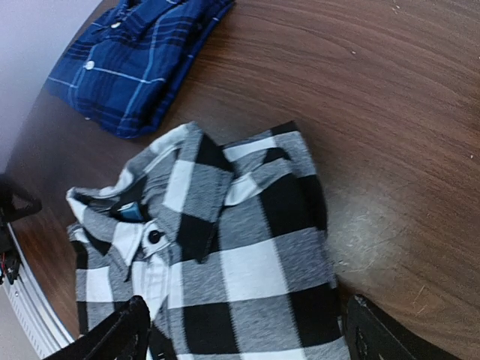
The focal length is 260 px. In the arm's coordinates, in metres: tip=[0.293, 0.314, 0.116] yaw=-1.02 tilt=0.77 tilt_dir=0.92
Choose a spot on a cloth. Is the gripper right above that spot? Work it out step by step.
Cloth: pixel (208, 230)
Where the gripper would land: (276, 295)
Offset right in the picture: about -0.048 m
Offset up in the picture: about 0.041 m
Picture right, in the arm's axes = (cos(yaw), sin(yaw)) = (cos(-1.02), sin(-1.02)) = (0.523, -0.852)
Picture up, in the arm's axes = (-sin(yaw), cos(yaw)) = (0.852, 0.523)
Move = offset right * picture right + offset up * picture up = -0.048 * (0.523, -0.852) + 0.041 * (0.852, 0.523) = (0.010, 0.062) m
Target = tip + move = (0.293, 0.314) + (0.010, 0.062) = (0.303, 0.376) m
Length of the move = sqrt(0.010^2 + 0.062^2) = 0.063 m
Lined up (within 0.02 m)? 0.063 >= 0.02, so no
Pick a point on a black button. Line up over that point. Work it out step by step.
Black button: pixel (154, 236)
Where the gripper would land: (276, 295)
Offset right in the picture: about -0.104 m
Offset up in the picture: about 0.038 m
Picture right, in the arm's axes = (cos(yaw), sin(yaw)) = (cos(-1.02), sin(-1.02)) = (0.523, -0.852)
Picture up, in the arm's axes = (-sin(yaw), cos(yaw)) = (0.852, 0.523)
Move = offset right * picture right + offset up * picture up = -0.104 * (0.523, -0.852) + 0.038 * (0.852, 0.523) = (-0.022, 0.108) m
Target = tip + move = (0.293, 0.314) + (-0.022, 0.108) = (0.271, 0.422) m
Length of the move = sqrt((-0.022)^2 + 0.108^2) = 0.110 m
Lined up to begin with (within 0.02 m)? 0.110 >= 0.02, so no
